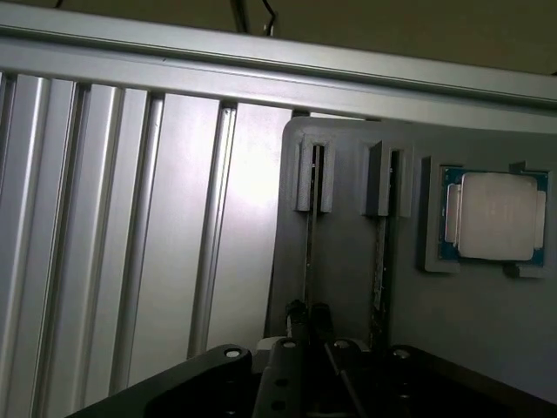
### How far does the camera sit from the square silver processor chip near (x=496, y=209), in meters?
About 0.170 m

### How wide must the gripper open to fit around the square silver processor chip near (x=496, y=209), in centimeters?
About 5.0 cm

